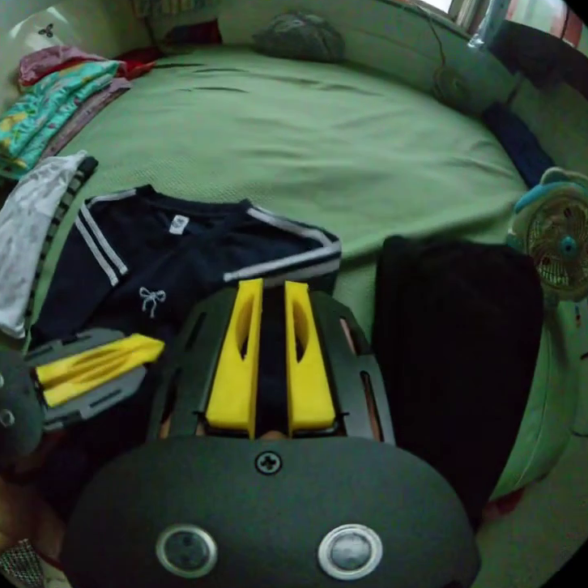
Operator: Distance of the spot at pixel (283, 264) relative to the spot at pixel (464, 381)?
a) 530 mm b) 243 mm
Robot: b) 243 mm
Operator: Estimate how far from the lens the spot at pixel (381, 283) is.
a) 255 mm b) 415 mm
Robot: a) 255 mm
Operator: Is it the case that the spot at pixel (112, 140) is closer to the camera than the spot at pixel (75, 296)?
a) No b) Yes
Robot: a) No
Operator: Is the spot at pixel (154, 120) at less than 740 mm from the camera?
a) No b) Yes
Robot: b) Yes
